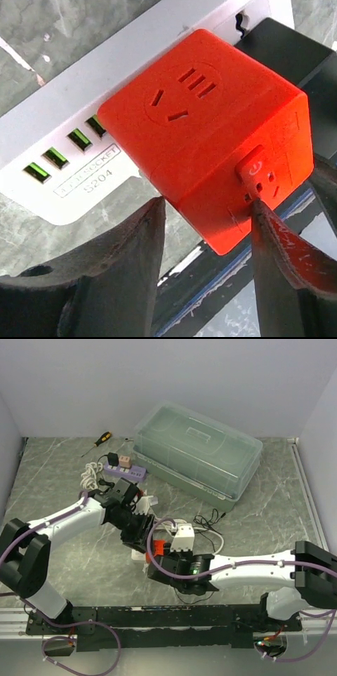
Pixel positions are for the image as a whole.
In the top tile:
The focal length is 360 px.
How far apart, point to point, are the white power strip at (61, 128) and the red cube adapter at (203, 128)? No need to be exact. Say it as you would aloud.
Six centimetres
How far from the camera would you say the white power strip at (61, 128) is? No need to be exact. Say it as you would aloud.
Fifteen centimetres
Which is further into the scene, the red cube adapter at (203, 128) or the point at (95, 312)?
The red cube adapter at (203, 128)
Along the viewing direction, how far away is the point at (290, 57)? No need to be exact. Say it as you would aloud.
Fifteen centimetres
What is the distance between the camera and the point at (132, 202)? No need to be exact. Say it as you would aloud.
Twenty-four centimetres
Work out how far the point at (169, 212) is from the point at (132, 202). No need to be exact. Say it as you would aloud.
Four centimetres
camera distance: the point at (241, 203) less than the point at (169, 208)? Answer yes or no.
Yes
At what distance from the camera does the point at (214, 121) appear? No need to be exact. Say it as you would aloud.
Twelve centimetres
